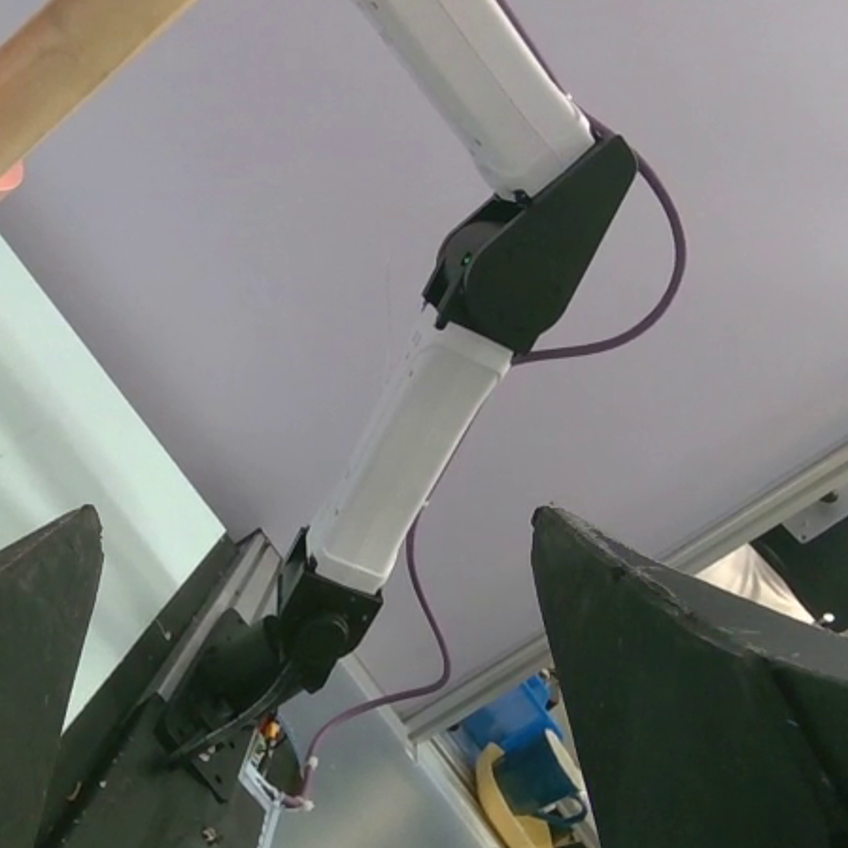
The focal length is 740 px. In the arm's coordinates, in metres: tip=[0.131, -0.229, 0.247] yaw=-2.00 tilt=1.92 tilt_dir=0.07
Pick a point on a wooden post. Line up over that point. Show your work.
Wooden post: pixel (99, 19)
Where the gripper would land: left of the image
Offset right in the image ≈ -0.141 m (measured parallel to the ground, though from here the point appears right of the landing spot)
Offset up in the image ≈ 0.129 m
Image right, in the arm's axes = (cos(yaw), sin(yaw)) = (cos(-2.00), sin(-2.00)) = (-0.416, -0.909)
Image up, in the arm's axes = (-sin(yaw), cos(yaw)) = (0.909, -0.416)
Move = offset right × image right + offset up × image up = -0.141 × (-0.416, -0.909) + 0.129 × (0.909, -0.416) = (0.176, 0.075) m
Target = tip + move = (0.131, -0.229) + (0.176, 0.075) = (0.307, -0.154) m
Length of the move = √(0.176² + 0.075²) = 0.191 m
Lined up before moving (within 0.02 m)? 0.191 ≥ 0.02, so no
